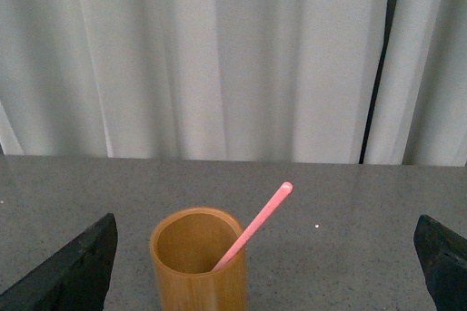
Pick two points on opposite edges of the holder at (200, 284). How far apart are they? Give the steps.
Real span ≈ 7.3 cm
Edges: (157, 283), (244, 280)
Span in pixels = √((244 − 157)² + (283 − 280)²) = 87 px
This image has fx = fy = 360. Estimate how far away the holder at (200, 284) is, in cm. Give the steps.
Distance = focal length × real span / span in pixels = 360 × 7.3 / 87 = 30.2 cm
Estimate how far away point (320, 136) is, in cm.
62.3
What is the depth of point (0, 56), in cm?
57.5
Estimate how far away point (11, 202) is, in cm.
56.2
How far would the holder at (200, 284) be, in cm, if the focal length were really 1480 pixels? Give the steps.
Distance = focal length × real span / span in pixels = 1480 × 7.3 / 87 = 124.2 cm
